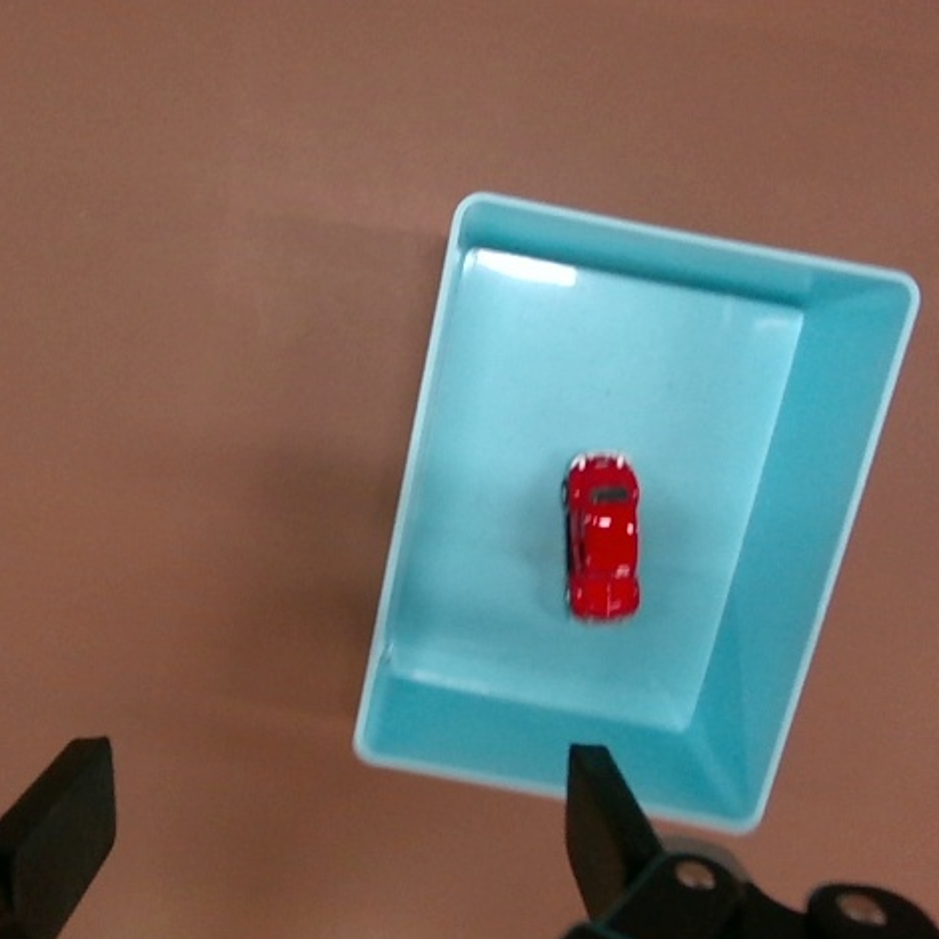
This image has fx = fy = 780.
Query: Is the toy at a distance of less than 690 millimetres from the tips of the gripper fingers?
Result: yes
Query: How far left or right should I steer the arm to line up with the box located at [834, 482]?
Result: right: 254 millimetres
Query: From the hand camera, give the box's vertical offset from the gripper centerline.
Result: up: 29 millimetres
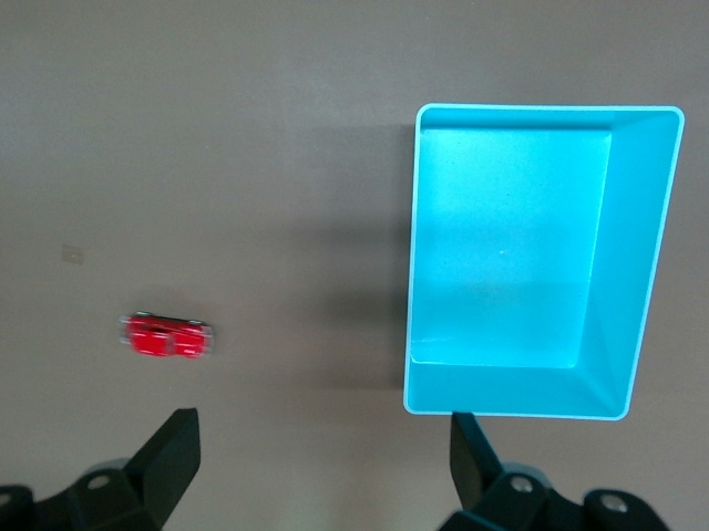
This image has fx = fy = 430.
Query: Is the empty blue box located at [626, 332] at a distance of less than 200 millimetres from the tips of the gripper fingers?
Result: no
